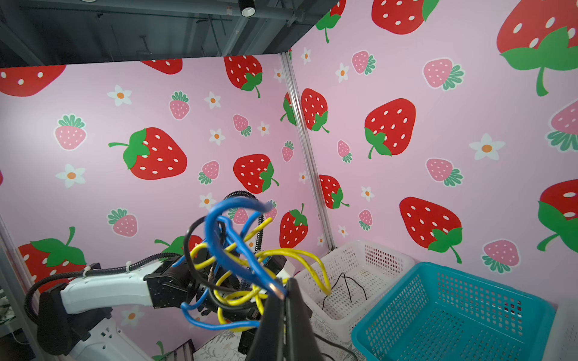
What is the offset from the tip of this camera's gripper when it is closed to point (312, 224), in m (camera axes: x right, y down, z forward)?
(0.142, 0.188, 0.954)

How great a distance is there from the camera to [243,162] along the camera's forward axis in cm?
86.4

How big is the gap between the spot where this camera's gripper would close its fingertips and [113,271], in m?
0.45

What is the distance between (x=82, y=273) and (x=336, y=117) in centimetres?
86.3

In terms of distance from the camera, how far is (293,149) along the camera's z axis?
1.00 m

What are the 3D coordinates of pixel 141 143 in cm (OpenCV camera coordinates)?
(-48.5, -10.2, 68.0)

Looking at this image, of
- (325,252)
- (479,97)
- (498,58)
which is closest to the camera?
(498,58)

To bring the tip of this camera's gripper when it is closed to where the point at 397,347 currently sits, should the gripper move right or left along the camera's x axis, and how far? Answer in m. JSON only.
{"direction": "right", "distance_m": 0.286}

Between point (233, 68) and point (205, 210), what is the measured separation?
1.830 feet

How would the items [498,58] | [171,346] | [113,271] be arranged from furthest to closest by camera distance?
[171,346]
[498,58]
[113,271]

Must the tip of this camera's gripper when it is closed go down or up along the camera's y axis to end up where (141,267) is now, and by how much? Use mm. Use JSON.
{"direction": "down", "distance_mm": 114}

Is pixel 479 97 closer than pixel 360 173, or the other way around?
pixel 479 97

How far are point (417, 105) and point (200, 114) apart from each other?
2.428 ft

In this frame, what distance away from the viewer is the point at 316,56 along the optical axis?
842 mm

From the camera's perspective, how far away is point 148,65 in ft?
2.28

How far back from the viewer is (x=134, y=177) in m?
0.67

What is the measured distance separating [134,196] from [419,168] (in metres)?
0.93

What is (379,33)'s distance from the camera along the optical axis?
622mm

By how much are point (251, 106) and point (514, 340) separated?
1.02 metres

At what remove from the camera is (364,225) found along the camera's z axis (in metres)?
0.88

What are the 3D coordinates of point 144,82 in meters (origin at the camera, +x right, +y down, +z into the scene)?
(-0.482, -0.298, 0.687)

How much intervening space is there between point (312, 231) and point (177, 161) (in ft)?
2.27

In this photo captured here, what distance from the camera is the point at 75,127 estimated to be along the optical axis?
59.9 cm

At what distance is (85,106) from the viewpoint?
61.1 centimetres

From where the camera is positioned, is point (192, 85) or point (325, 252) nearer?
point (192, 85)

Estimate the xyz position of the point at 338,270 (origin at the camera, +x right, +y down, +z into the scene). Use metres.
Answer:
(0.210, 0.353, 0.804)

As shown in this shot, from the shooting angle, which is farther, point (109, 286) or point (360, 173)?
point (360, 173)
